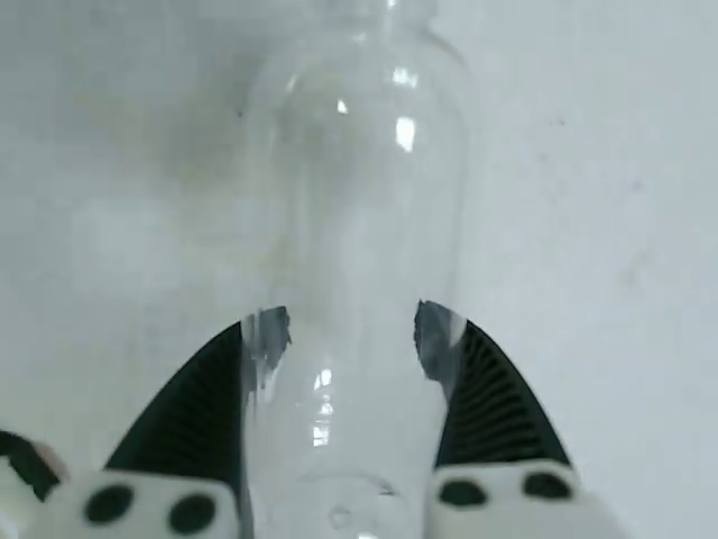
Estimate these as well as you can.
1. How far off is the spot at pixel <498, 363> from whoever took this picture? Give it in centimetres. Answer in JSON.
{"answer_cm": 11.1}
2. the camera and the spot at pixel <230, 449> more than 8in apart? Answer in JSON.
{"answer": false}
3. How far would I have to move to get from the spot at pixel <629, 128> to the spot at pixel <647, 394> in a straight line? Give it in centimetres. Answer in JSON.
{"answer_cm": 10.3}
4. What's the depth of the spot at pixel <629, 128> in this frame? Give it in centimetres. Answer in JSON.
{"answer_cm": 16.1}
